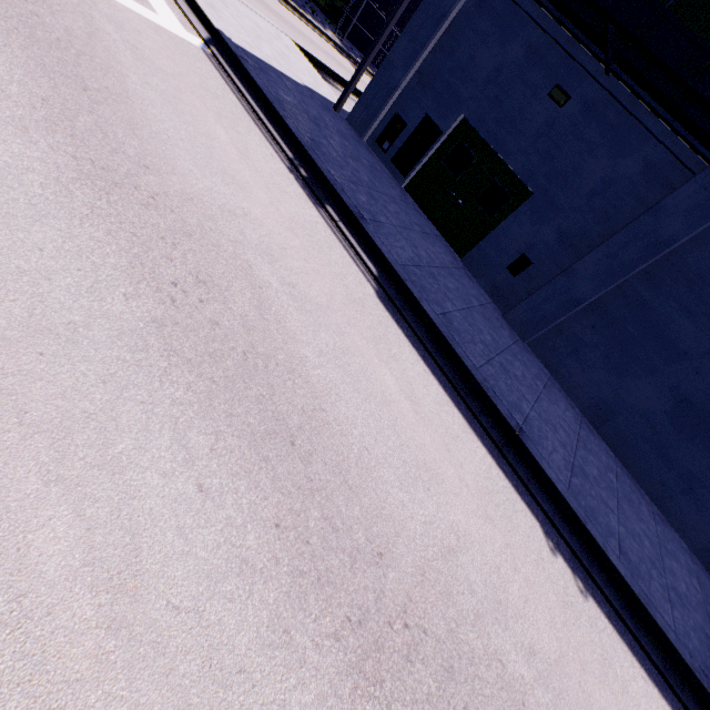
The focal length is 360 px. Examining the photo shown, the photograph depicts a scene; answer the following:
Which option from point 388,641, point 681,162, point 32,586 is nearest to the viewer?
point 32,586

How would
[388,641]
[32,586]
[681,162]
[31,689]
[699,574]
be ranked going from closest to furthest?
[31,689], [32,586], [388,641], [681,162], [699,574]

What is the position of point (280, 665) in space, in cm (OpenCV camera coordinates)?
(-48, 200, 229)

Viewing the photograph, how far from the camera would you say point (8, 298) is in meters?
2.50

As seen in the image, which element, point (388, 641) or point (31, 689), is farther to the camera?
point (388, 641)

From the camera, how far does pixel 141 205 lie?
3.84m

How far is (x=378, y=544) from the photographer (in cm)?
330

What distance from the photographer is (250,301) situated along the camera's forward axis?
4.07 m

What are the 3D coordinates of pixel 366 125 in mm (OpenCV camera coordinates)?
(362, -7124, 11039)

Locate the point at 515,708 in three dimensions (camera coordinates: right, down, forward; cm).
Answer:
(145, 321, 322)

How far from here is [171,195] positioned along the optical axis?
4.25m

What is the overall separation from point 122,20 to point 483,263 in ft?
29.9

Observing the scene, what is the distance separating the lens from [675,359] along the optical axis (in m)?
8.04

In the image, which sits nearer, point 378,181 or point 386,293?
point 386,293

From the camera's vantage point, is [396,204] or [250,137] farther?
[396,204]

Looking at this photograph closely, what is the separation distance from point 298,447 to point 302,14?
26.3 meters

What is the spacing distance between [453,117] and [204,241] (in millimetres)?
8870

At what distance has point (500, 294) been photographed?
32.5 feet

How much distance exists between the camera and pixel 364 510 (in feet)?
11.2

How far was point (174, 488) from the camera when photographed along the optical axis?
248 centimetres

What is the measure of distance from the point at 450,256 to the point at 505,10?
589 centimetres

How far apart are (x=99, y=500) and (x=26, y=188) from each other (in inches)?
111

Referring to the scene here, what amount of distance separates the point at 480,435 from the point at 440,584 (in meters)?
2.71
